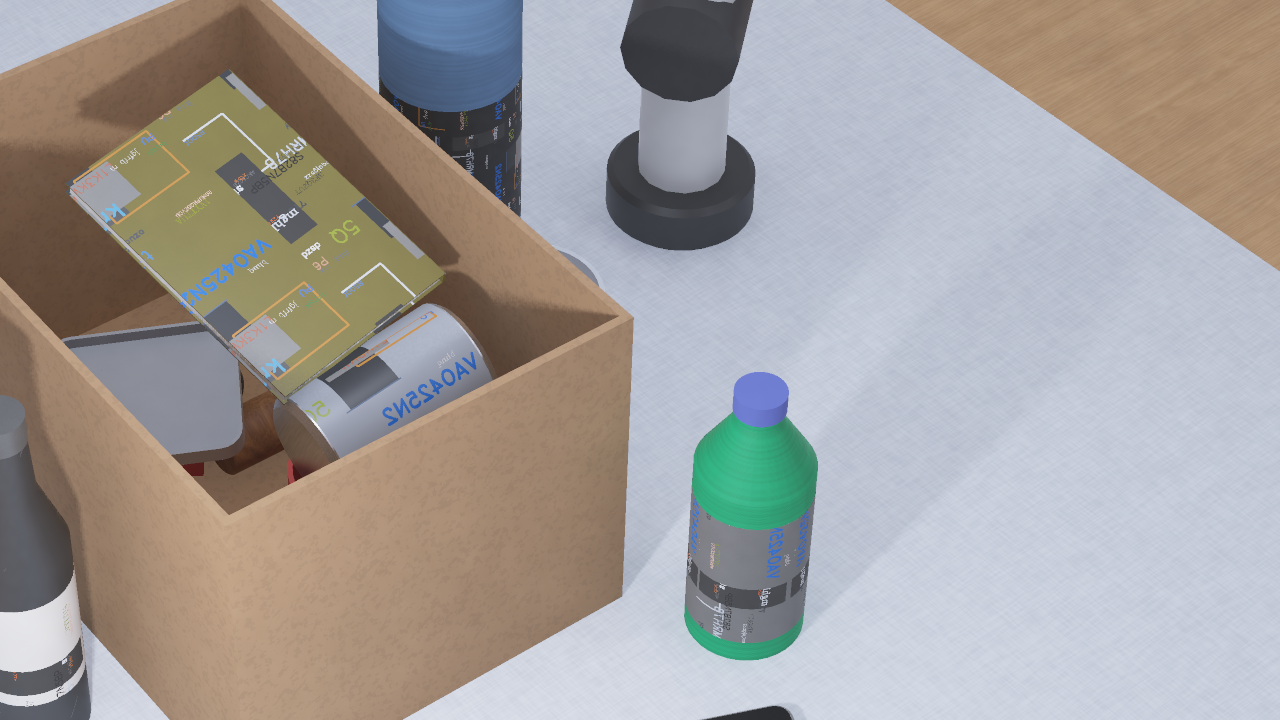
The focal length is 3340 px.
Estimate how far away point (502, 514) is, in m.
1.817
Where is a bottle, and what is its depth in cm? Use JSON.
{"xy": [750, 526], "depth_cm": 183.4}
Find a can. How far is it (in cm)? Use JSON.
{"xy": [382, 387], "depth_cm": 183.9}
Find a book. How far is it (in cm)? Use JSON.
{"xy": [255, 234], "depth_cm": 188.1}
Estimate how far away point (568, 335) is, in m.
1.848
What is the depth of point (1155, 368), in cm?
209.8
